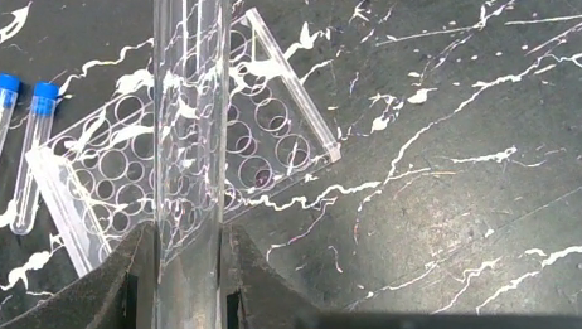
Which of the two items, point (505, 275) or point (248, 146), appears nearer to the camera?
point (505, 275)

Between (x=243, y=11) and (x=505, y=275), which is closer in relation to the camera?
(x=505, y=275)

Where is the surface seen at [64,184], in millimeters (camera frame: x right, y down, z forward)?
(-124, 11, 286)

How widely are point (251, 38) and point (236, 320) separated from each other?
223 millimetres

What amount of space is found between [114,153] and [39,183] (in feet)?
0.154

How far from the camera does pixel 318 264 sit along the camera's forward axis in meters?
0.264

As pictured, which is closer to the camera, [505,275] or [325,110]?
[505,275]

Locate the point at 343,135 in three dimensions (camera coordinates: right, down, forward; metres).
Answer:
(0.024, -0.014, 0.272)

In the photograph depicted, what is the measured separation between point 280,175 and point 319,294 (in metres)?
0.059

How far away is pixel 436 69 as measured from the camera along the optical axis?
0.887 ft

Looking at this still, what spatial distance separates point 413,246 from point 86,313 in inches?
7.90

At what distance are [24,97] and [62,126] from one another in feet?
0.103

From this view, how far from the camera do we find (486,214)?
0.258m

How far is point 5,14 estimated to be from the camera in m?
0.307

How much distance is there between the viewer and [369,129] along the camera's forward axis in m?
0.270

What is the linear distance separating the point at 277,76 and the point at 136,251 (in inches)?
7.07

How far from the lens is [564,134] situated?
259 millimetres

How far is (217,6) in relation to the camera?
132 millimetres

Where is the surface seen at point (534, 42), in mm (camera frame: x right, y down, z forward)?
(110, -56, 267)

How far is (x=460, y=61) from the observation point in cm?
26.9

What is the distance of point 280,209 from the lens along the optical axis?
0.885 ft
